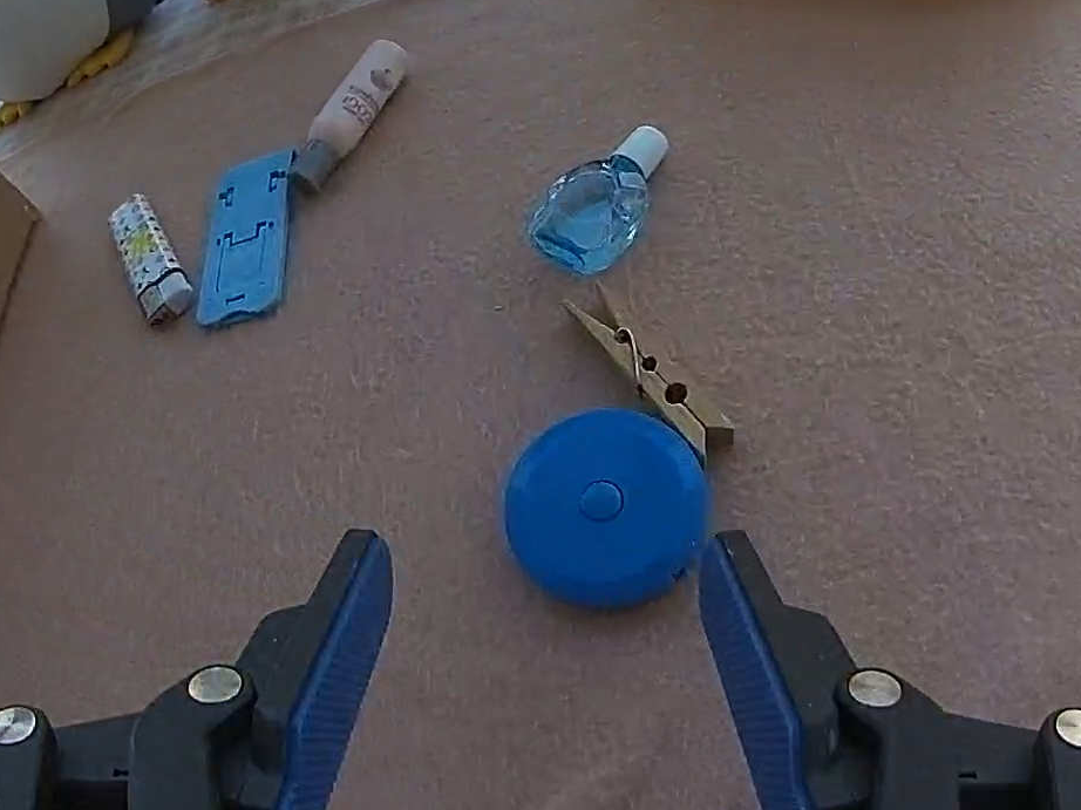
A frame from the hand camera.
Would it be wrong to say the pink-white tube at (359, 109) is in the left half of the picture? No.
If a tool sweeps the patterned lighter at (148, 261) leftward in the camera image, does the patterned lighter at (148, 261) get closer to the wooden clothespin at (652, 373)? No.
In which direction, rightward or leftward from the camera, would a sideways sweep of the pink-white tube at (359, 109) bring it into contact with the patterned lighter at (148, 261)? Leftward.
